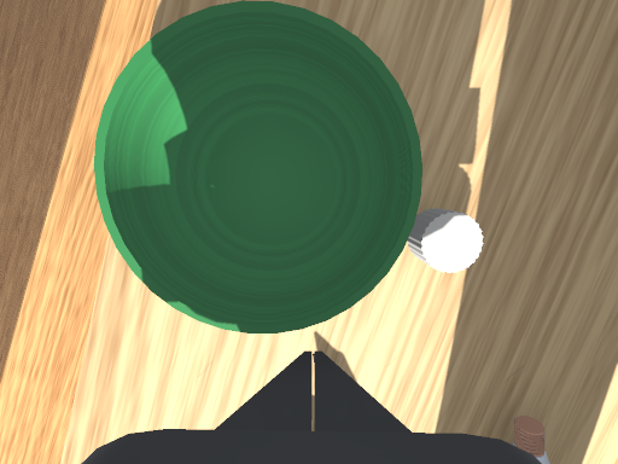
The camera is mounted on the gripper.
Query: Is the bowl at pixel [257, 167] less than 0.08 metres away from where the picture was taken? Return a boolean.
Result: False
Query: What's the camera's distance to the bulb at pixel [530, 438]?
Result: ~0.140 metres.
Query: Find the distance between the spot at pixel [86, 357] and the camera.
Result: ~0.146 metres.
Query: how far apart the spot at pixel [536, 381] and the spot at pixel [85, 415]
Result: ~0.220 metres.
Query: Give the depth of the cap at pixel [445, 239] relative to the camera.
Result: ~0.122 metres.
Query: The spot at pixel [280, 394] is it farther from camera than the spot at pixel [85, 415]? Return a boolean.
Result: False
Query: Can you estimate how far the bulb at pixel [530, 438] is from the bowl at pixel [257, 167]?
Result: ~0.171 metres.
